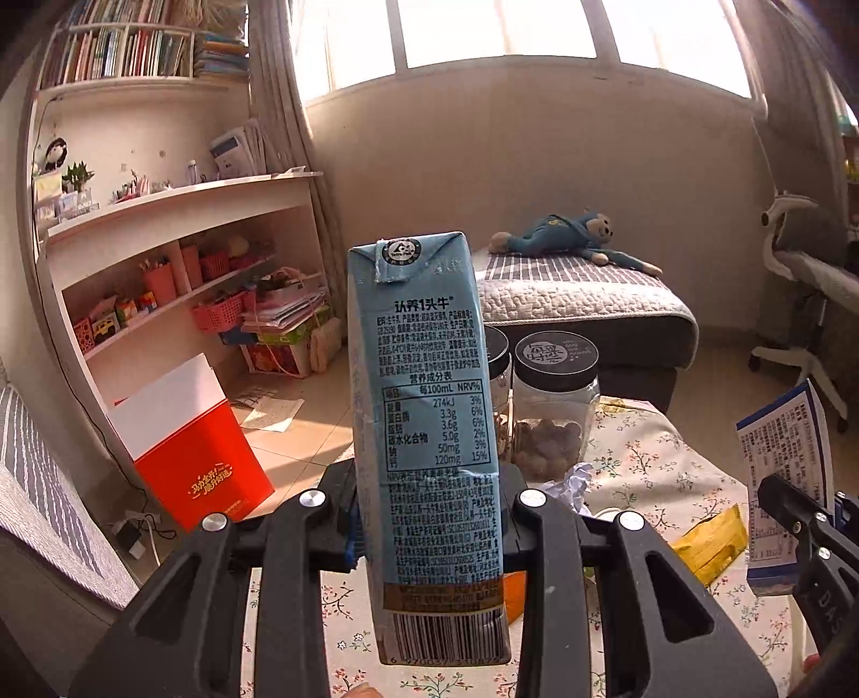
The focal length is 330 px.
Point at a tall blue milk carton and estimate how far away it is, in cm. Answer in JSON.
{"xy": [422, 406], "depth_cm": 7.4}
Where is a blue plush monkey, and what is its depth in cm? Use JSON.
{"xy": [583, 236], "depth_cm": 77.6}
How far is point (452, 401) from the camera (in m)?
0.074
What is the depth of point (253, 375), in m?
1.259
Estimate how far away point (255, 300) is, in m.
1.043
